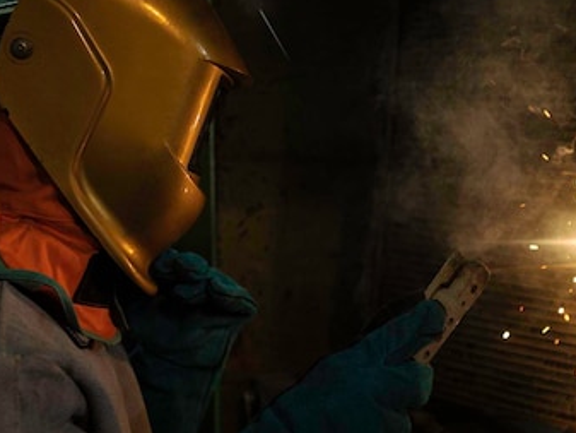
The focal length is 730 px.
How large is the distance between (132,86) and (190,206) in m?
0.28

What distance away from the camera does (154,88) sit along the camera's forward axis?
1.48 metres

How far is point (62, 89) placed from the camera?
141cm

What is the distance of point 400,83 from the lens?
2639 mm

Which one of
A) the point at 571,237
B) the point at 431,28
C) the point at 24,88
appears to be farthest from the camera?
the point at 431,28

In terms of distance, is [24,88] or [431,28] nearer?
[24,88]

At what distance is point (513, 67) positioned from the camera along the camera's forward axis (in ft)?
7.16

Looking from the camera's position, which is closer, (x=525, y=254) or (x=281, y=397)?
(x=281, y=397)

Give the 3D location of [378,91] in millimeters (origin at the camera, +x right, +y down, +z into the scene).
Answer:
(344, -473, 2743)

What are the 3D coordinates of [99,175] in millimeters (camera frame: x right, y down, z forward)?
(-354, -79, 1447)

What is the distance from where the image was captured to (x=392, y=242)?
8.65 ft

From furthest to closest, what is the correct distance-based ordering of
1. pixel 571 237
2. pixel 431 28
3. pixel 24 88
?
pixel 431 28 > pixel 571 237 > pixel 24 88

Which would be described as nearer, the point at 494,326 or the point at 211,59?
the point at 211,59

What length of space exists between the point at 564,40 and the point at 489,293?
31.3 inches

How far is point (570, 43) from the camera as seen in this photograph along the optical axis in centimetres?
204

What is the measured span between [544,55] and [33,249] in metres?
1.51

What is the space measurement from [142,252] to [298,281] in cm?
131

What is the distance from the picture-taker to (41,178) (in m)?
1.42

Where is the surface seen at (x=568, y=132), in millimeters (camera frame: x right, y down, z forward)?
(802, -240, 2016)

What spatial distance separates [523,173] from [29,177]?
1385mm

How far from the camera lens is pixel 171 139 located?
1516 millimetres

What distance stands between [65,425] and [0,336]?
0.59 feet

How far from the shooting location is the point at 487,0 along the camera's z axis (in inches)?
91.4
